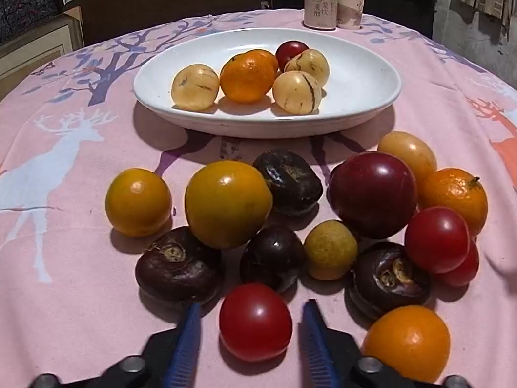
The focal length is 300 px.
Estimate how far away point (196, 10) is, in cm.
106.1
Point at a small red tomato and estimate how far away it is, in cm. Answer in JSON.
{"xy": [256, 321], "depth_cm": 10.8}
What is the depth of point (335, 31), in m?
0.48
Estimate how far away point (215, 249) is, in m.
0.14
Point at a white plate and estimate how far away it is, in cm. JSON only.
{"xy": [367, 74], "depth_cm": 27.3}
